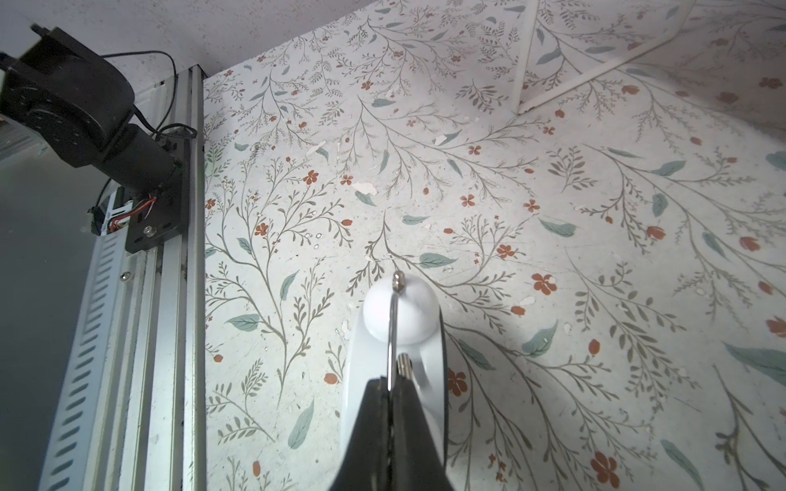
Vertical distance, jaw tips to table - 11 centimetres
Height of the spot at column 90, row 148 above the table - 9 centimetres
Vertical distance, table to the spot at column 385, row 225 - 0 centimetres
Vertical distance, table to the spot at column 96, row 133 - 10 centimetres
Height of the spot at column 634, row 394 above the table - 0 centimetres
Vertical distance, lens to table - 22 centimetres
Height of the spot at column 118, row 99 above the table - 10 centimetres
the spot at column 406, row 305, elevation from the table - 10 centimetres
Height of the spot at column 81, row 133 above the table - 10 centimetres
